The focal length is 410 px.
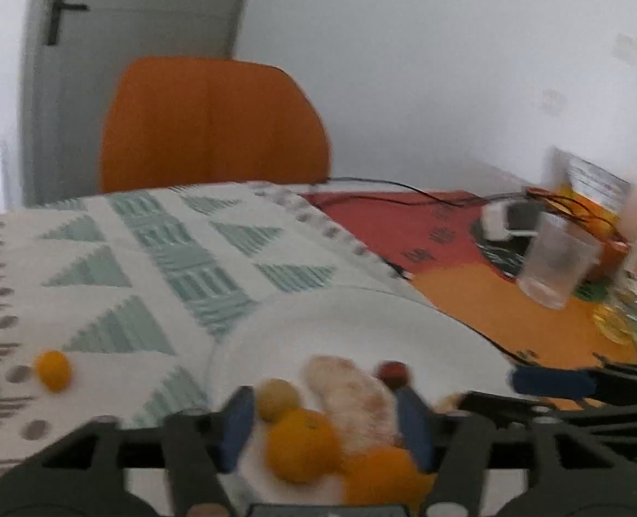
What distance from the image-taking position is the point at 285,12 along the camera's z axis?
51.13 inches

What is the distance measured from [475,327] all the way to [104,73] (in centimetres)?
156.7

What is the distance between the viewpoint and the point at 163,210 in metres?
0.436

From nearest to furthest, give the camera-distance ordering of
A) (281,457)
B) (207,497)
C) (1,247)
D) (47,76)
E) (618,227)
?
(207,497) → (281,457) → (1,247) → (618,227) → (47,76)

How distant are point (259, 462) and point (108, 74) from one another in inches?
63.47

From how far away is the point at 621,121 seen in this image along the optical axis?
57.6 centimetres

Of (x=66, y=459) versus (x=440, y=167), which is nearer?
(x=66, y=459)

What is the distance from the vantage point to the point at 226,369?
0.693 ft

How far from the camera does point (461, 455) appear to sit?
74 mm

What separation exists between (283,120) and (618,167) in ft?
2.210

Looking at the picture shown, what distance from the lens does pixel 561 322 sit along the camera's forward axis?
432 mm

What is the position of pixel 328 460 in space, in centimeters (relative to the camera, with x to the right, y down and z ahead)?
(0.4, 10.1, 18.6)

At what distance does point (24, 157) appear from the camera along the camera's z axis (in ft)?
4.073

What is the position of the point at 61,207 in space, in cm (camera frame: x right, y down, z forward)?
(-29.6, -6.5, 40.1)

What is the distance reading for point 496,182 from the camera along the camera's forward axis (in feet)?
2.707

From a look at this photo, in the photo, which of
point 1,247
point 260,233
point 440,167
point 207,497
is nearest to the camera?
point 207,497

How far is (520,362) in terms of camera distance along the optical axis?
0.342m

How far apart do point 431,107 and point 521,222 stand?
0.463m

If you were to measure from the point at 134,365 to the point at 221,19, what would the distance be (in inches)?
66.21

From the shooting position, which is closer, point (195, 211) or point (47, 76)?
point (195, 211)

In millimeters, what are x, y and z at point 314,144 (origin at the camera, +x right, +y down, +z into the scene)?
(-8, -237, 829)

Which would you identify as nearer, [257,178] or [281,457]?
[281,457]

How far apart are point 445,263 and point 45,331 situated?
43.5 centimetres
